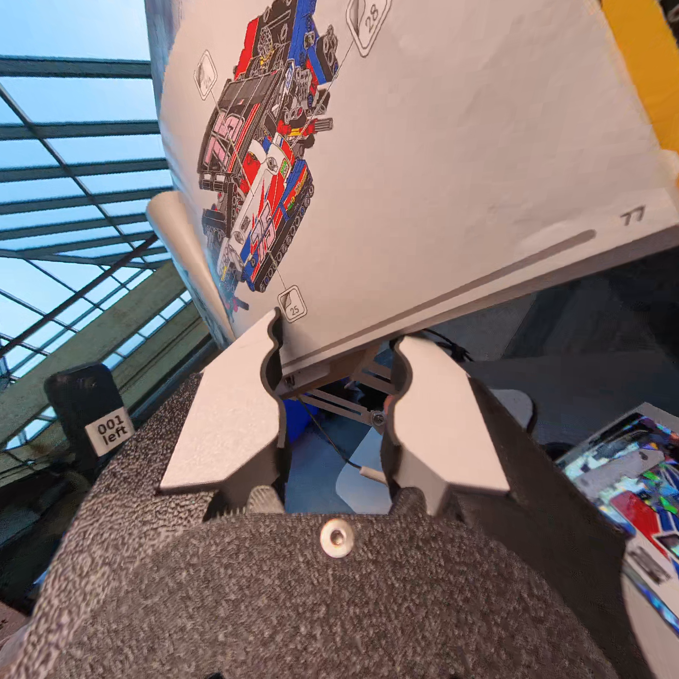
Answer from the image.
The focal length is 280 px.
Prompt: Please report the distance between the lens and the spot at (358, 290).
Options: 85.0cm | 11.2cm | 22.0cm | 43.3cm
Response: 11.2cm

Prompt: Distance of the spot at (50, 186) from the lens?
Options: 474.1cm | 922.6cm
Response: 474.1cm

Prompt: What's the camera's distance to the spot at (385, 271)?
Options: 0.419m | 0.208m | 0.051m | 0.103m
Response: 0.103m

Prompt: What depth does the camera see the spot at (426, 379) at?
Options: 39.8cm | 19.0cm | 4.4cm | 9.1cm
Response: 9.1cm

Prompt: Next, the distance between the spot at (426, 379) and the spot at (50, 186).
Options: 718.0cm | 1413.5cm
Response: 718.0cm

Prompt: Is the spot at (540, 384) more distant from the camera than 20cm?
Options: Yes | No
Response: Yes

